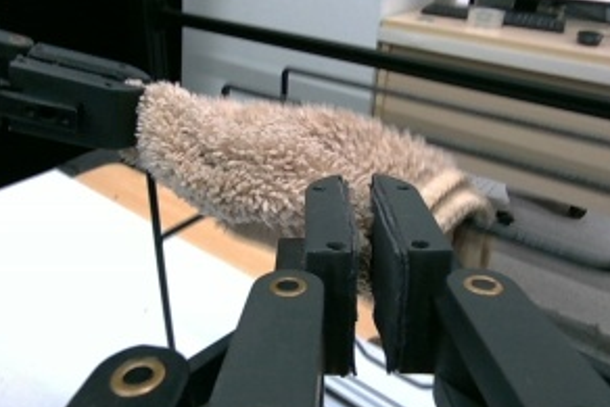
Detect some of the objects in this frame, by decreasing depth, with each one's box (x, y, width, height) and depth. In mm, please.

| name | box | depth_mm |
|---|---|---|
| black keyboard | [420, 2, 48, 17] | 1463 |
| black keyboard | [503, 10, 63, 23] | 1402 |
| black computer mouse | [577, 29, 27, 17] | 1188 |

